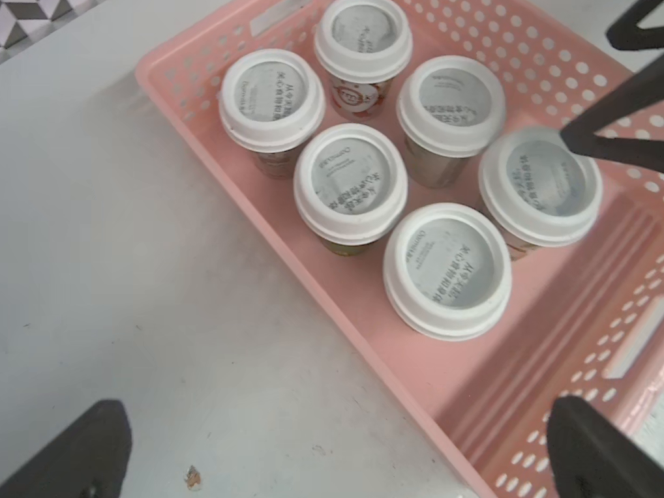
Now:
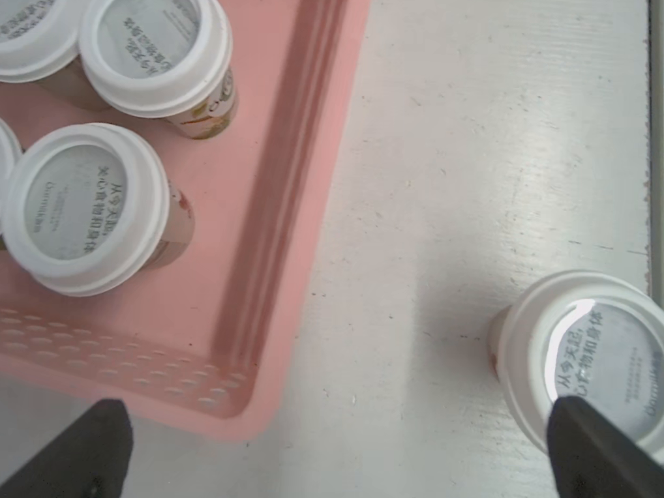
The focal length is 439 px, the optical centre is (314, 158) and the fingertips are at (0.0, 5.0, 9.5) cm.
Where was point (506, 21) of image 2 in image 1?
out of view
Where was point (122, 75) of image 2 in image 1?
[515, 196]
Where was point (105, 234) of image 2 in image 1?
[452, 298]
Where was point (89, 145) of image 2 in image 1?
[475, 230]
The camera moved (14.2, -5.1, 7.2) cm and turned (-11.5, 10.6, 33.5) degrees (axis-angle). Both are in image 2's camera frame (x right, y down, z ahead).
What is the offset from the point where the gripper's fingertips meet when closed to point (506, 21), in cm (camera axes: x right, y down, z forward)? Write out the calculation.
Same point in image 1: out of view, so can't triangulate
Estimated depth ≈ 28.7 cm
Right of the camera ≈ 12.5 cm
Down from the camera ≈ -8.4 cm
From the fingertips = (right, down, depth) - fingertips = (12.5, -8.4, 28.7) - (0.0, 5.0, 9.5) = (12.5, -13.4, 19.2) cm
Between the fingers? no
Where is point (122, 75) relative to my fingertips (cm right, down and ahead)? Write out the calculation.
Same point in image 1: (515, 196)
Lens distortion: small
With the camera's turn undone = (515, 196) rotated by (11.5, -10.6, -33.5) degrees = (395, 22)
Disparity in x = 395 - 122 = 273 px
Pixels from centre = 395 - 314 = 81 px
Depth = (focal length · move right - pixels from centre · move ahead) / disparity = (439 · 14.2 - 81 · 7.2) / 273 = (6233.8 - 583.2) / 273 = 5650.6 / 273 = 20.7 cm
Right of the camera ≈ -9.2 cm
Down from the camera ≈ -3.7 cm
From the fingertips = (right, down, depth) - fingertips = (-9.2, -3.7, 20.7) - (0.0, 5.0, 9.5) = (-9.2, -8.7, 11.2) cm
Between the fingers? no
